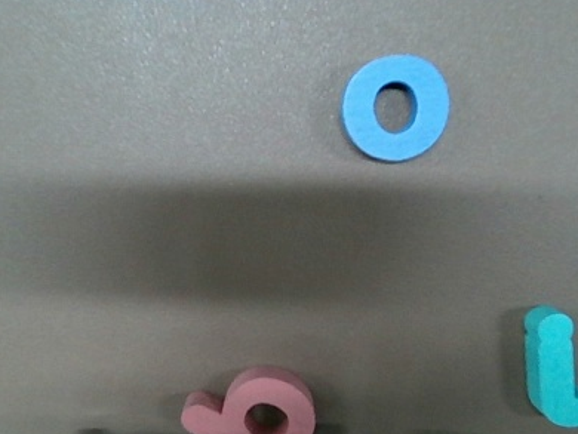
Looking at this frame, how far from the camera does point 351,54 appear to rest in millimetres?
142

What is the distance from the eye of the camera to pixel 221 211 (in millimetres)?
146

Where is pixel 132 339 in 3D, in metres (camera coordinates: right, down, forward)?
(-0.042, 0.033, 0.149)

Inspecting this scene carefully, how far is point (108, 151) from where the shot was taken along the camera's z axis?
14.2 cm

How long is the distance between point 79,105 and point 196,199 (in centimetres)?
3.7

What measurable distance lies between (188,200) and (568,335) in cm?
10.3

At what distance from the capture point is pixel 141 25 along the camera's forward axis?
0.454 ft

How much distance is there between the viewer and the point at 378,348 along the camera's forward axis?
6.05 inches

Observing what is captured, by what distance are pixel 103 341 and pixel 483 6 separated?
0.419ft

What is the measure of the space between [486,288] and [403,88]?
0.057 m

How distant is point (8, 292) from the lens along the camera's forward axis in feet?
0.478

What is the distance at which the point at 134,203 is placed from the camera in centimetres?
14.4

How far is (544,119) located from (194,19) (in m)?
0.090

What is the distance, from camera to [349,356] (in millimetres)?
154

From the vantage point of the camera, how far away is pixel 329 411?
0.511 feet

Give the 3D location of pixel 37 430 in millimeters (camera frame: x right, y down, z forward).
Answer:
(-69, 59, 152)

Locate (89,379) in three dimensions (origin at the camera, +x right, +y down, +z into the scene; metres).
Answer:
(-0.054, 0.044, 0.150)
